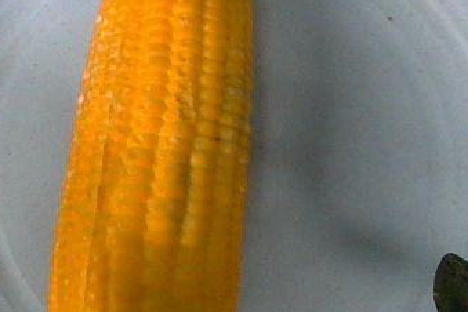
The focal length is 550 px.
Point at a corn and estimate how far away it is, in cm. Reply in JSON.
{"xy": [149, 225], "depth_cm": 13.3}
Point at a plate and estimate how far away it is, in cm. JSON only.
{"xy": [425, 122], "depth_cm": 18.2}
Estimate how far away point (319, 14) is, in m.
0.195
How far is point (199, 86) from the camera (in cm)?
14.3
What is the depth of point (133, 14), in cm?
15.1
